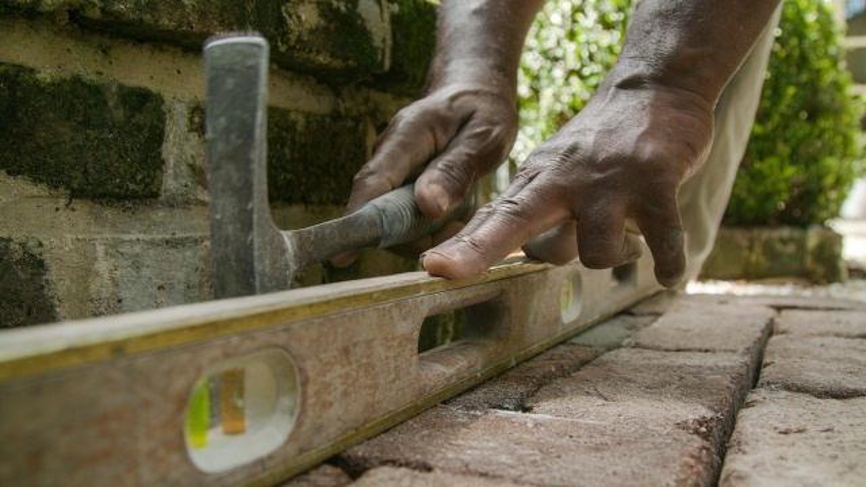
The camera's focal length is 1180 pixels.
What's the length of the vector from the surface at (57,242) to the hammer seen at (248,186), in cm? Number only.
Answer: 15.6
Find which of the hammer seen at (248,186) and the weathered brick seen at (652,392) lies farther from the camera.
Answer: weathered brick
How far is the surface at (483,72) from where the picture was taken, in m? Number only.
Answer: 0.799
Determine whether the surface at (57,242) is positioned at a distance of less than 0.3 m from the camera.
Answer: no
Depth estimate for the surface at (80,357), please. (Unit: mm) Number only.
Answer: 432
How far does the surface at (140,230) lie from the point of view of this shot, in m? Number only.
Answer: 0.660
